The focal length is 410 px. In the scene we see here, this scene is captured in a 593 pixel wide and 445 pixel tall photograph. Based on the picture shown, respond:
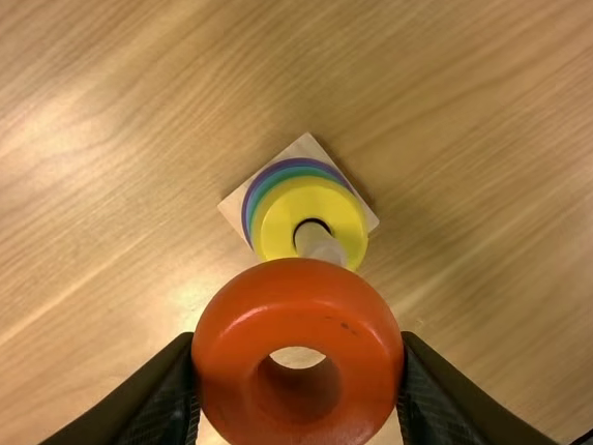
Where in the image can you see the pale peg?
(321, 243)

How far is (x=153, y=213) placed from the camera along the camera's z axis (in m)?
0.301

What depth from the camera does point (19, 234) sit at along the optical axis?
29.7cm

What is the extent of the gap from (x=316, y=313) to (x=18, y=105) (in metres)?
0.310

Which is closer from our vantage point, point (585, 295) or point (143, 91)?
point (143, 91)

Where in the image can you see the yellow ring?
[276, 215]

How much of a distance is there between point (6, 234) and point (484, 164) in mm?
364

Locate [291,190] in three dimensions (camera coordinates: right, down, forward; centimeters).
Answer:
(-0.2, -1.2, 15.8)

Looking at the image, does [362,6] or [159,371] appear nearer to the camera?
[159,371]

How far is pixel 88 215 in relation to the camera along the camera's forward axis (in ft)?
0.977

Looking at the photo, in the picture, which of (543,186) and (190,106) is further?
(543,186)

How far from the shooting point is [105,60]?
0.937 feet

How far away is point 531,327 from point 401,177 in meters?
0.165

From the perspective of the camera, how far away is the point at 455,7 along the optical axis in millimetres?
295

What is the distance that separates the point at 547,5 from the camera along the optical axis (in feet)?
0.981

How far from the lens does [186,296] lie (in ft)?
1.015

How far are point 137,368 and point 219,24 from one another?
0.876ft

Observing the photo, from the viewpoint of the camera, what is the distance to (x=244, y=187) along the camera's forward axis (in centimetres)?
28.1

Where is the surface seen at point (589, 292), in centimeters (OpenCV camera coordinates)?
(23.8, 5.7, 32.8)
